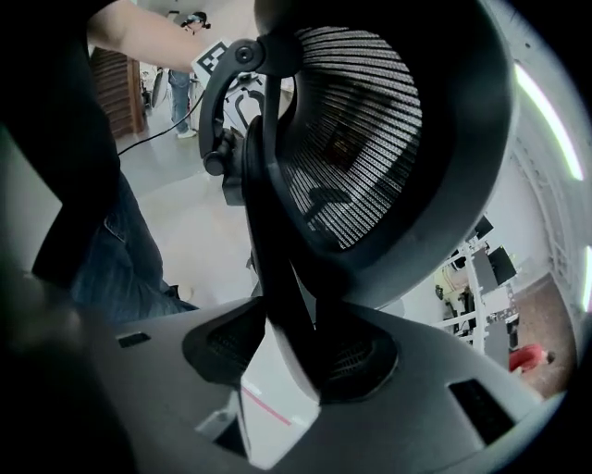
| excess range of the point at column 218, row 190 relative to the point at column 163, row 243 | 48.7 cm |
| the point at column 170, row 218 distance from viewpoint | 101.2 cm |
| the point at column 223, row 241 depth | 110.4 cm |
| the point at column 221, row 241 depth estimate | 109.9 cm |
| estimated depth of the point at column 242, row 275 | 101.9 cm |
| line length the point at column 242, row 275 to the point at column 218, row 190 | 96.5 cm |
| depth reading for the point at column 224, row 245 | 108.8 cm |
